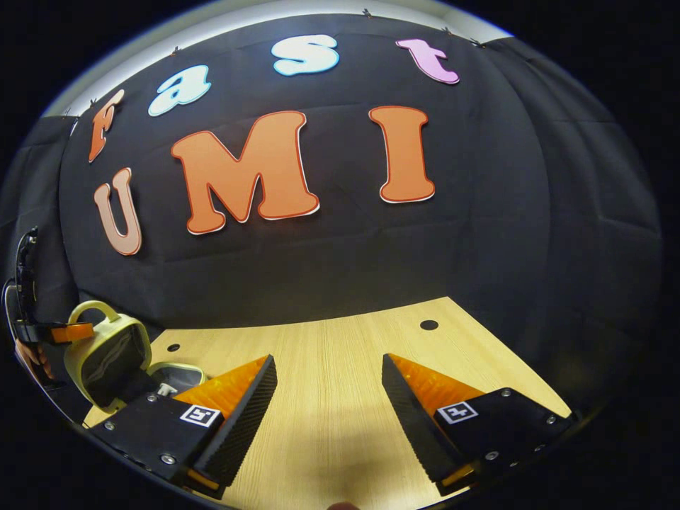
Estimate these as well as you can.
camera to the light wooden table at [329, 426] distance pls
Report lengths in mm.
318 mm.
camera to the spot at pixel [229, 274] distance pls
Report lengths in mm.
596 mm.
camera to the spot at pixel [378, 113] distance pls
Report lengths in mm.
467 mm.
camera to the spot at pixel [455, 256] distance pls
Report lengths in mm.
643 mm.
camera to the spot at pixel [389, 411] distance pls
Report lengths in mm.
339 mm.
camera to the spot at pixel [350, 392] distance pls
Report lengths in mm.
411 mm.
How far into the scene is the spot at pixel [312, 229], counting from the camera? Report lengths in mm.
569 mm.
